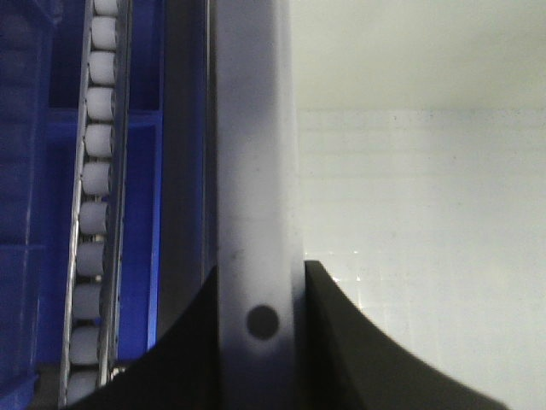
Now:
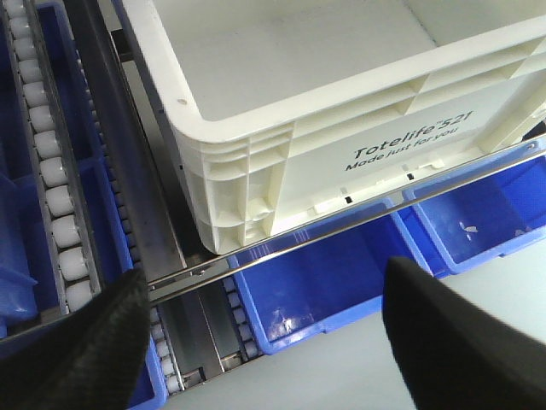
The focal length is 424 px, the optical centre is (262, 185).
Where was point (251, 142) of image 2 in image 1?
out of view
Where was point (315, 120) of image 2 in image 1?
out of view
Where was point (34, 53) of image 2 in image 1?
[117, 50]
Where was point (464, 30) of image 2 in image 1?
out of view
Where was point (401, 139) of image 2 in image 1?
out of view
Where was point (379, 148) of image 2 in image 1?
out of view
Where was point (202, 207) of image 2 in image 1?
out of view
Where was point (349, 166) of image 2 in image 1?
out of view
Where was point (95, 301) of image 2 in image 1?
on the gripper
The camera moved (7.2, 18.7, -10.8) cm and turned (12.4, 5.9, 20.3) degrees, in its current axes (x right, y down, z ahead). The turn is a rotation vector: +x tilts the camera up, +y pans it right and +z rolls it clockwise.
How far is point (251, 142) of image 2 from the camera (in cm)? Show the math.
In image 1: out of view, so can't triangulate
Depth by eye ≈ 23.5 cm
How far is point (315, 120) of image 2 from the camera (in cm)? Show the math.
In image 1: out of view, so can't triangulate
Depth by eye ≈ 24.9 cm
